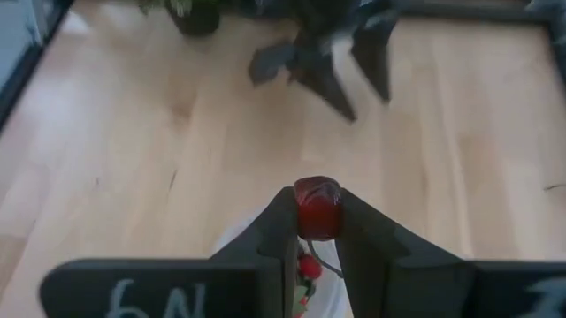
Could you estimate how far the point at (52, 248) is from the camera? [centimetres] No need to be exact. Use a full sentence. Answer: Measured from the camera, the point at (52, 248) is 29 centimetres away.
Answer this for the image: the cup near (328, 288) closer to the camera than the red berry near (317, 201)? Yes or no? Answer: no
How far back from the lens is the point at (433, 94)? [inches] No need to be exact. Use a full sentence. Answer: The point at (433, 94) appears at a camera distance of 15 inches.
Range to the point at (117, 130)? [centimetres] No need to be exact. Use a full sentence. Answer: Measured from the camera, the point at (117, 130) is 34 centimetres away.
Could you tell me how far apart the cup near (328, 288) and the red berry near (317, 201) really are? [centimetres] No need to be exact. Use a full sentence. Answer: A string stretched from the cup near (328, 288) to the red berry near (317, 201) would measure 22 centimetres.
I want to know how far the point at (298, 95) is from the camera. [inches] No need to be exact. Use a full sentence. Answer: The point at (298, 95) lies at roughly 14 inches from the camera.
